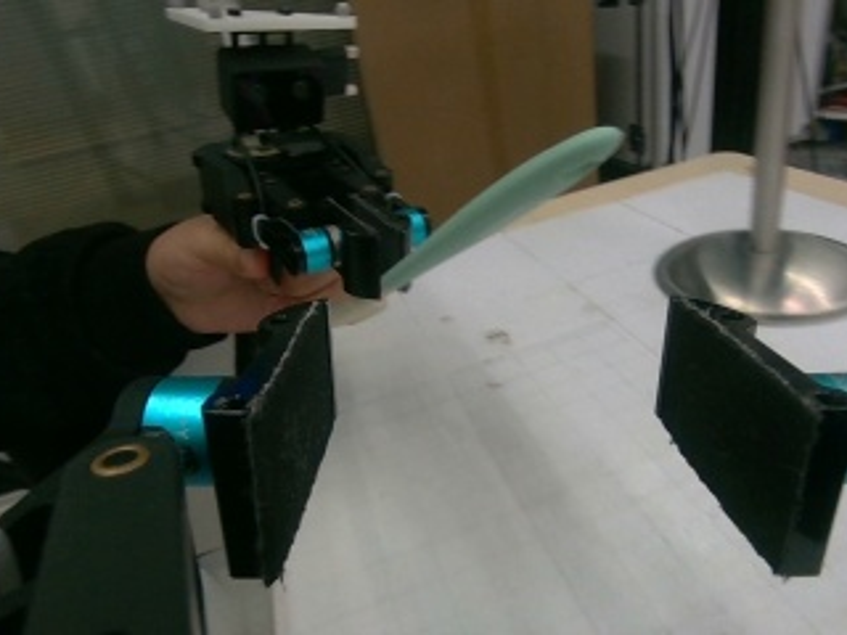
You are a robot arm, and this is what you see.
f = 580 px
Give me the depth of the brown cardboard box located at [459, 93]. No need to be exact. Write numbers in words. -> One hundred eighty-seven centimetres
